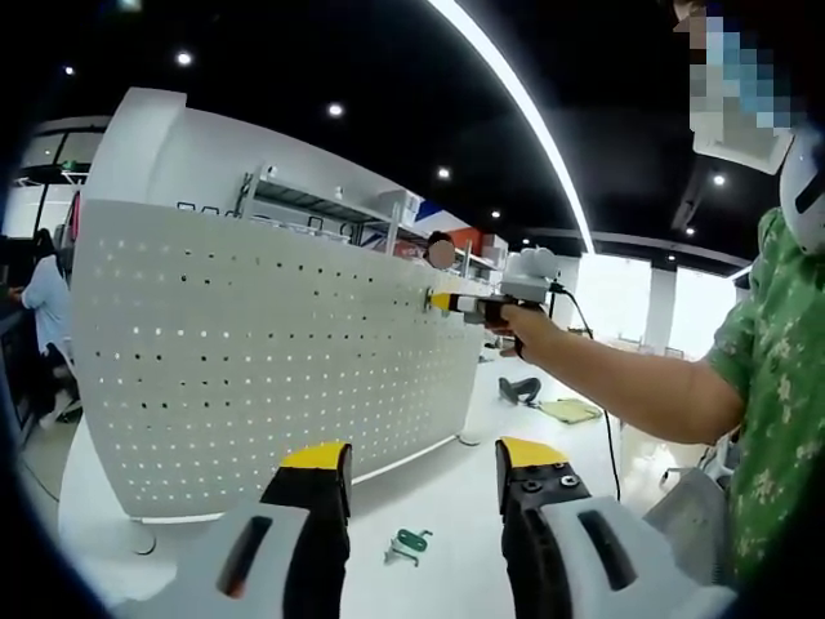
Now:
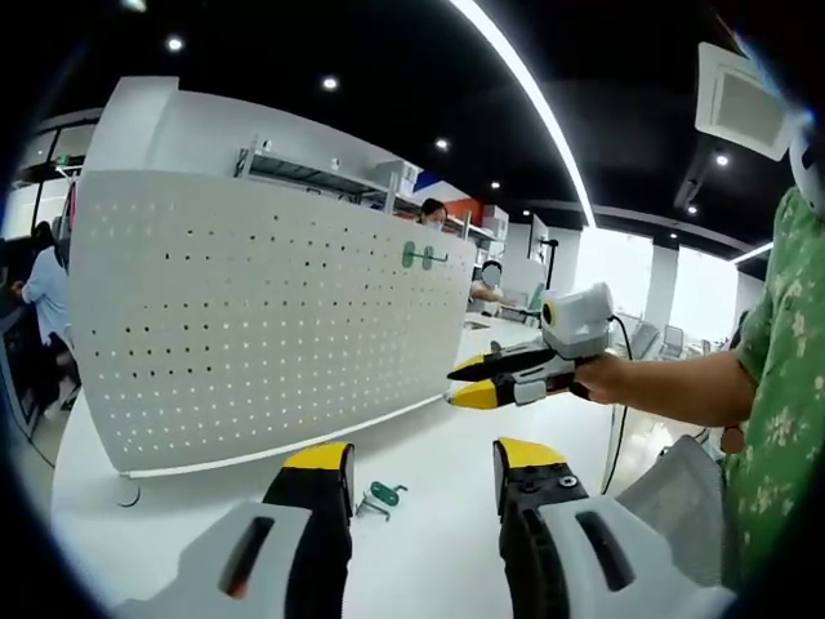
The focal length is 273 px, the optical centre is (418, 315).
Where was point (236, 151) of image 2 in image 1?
[241, 175]
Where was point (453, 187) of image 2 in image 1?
[453, 217]
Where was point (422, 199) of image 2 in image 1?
[426, 231]
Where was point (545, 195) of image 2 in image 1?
[545, 223]
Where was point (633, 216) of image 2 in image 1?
[631, 240]
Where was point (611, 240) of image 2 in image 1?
[610, 265]
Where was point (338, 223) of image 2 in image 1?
[362, 272]
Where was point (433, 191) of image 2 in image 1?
[435, 221]
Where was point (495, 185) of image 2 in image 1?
[496, 214]
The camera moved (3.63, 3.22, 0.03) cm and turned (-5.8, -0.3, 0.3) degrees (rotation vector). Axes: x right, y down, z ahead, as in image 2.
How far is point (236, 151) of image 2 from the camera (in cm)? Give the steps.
Match in image 1: (241, 175)
Lens distortion: too large to triangulate
Depth: about 179.2 cm
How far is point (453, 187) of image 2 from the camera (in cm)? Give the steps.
Match in image 1: (453, 217)
Lens distortion: too large to triangulate
Depth: about 432.4 cm
